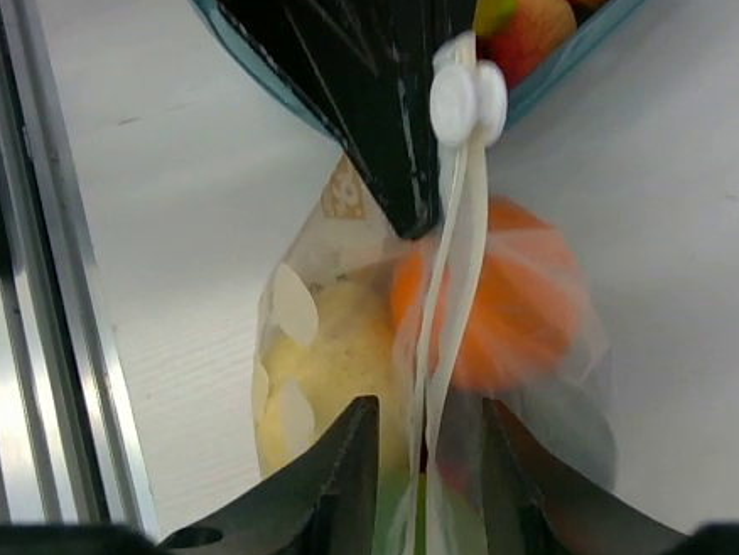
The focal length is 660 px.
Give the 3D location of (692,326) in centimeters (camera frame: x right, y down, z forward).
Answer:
(19.2, 2.9, 37.5)

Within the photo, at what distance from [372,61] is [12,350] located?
1.223ft

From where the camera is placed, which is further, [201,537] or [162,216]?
[162,216]

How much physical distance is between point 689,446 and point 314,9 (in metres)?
0.32

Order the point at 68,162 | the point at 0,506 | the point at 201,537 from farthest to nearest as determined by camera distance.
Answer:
the point at 68,162 → the point at 0,506 → the point at 201,537

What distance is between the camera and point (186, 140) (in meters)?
0.45

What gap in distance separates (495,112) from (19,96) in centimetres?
44.5

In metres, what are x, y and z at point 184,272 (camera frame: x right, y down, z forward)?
(-0.114, -0.002, 0.428)

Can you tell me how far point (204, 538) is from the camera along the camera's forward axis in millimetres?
71

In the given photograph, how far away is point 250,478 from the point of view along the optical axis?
385mm

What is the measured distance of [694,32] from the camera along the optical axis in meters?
0.43

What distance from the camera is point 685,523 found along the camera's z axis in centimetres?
34.4

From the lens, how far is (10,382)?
422 millimetres

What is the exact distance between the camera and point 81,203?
0.45m

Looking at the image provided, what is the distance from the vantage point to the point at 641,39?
43.4 centimetres

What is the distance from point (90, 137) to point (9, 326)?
0.439 ft

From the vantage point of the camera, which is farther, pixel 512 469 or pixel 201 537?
pixel 512 469

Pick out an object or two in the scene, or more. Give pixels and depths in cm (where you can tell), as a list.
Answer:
- zipper strip (449,338)
- slider (468,98): 12.8 cm
